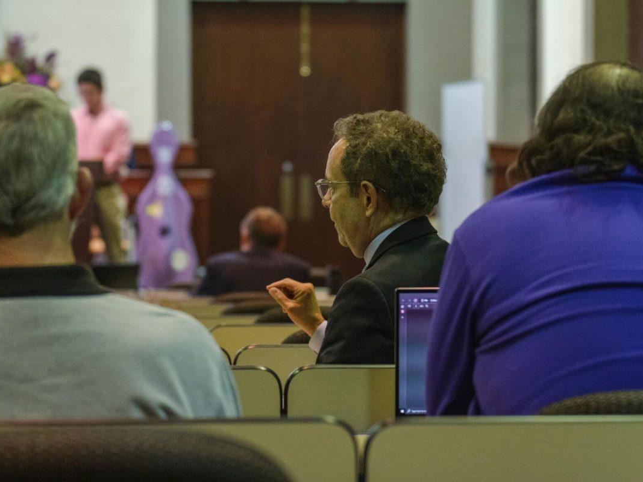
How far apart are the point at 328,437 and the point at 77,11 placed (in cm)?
1711

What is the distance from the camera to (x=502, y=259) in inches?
121

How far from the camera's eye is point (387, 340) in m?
4.00

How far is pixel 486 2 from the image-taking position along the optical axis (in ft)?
65.6

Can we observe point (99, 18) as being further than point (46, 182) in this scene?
Yes

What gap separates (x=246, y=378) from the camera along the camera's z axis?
3.56 m

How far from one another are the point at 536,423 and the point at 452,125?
17201mm

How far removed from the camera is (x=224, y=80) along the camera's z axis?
2085cm

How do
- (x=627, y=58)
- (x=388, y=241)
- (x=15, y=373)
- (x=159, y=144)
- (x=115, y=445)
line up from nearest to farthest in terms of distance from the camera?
1. (x=115, y=445)
2. (x=15, y=373)
3. (x=388, y=241)
4. (x=627, y=58)
5. (x=159, y=144)

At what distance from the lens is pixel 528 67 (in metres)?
19.3

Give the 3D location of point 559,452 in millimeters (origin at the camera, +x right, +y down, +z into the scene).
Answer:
(288, 256, 2512)

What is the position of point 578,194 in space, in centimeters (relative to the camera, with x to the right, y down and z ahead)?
(39, -7, 315)

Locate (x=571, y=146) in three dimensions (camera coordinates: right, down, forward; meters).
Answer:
(0.39, -0.15, 3.23)

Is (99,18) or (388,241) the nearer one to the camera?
(388,241)

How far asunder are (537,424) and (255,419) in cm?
35

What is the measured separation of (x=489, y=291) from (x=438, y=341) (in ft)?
0.47

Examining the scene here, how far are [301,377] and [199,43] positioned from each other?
17.4 metres

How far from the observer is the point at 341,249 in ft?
69.1

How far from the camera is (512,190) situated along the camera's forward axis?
10.6 feet

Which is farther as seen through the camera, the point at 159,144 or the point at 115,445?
the point at 159,144

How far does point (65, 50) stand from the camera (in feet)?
62.6

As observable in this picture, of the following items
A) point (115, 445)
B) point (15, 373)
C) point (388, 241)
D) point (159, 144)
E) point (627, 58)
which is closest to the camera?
point (115, 445)

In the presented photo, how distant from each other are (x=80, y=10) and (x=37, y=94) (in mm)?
16852
